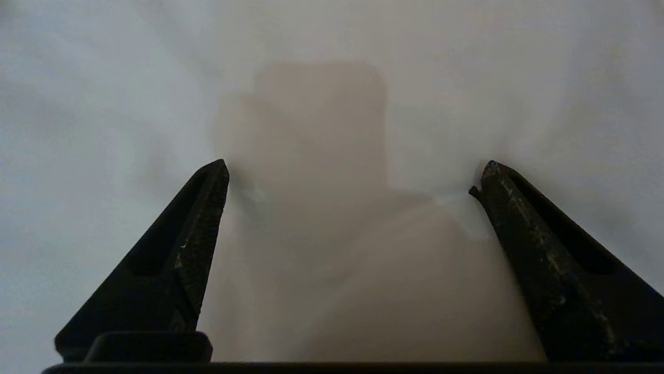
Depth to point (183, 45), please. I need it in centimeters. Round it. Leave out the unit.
14

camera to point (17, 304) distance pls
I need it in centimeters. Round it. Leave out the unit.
14

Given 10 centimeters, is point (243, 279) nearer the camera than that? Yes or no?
No

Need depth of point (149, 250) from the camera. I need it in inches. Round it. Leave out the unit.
3

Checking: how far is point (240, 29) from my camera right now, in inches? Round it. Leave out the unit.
6

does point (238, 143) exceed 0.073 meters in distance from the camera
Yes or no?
Yes

